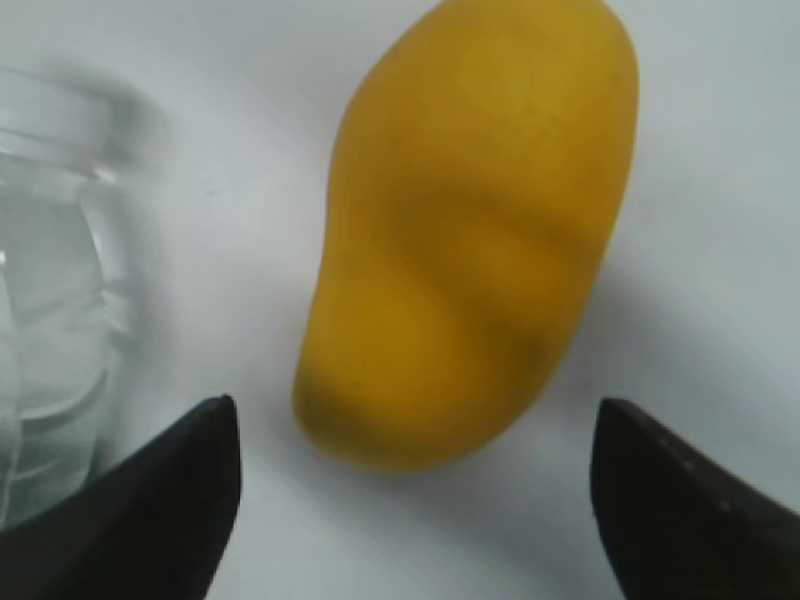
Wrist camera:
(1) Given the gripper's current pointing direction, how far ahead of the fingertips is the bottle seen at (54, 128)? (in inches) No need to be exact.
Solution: 3in
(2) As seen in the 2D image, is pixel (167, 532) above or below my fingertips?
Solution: below
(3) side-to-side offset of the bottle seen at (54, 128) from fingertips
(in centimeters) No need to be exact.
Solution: 10cm left
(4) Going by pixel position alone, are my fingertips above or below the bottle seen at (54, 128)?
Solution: below
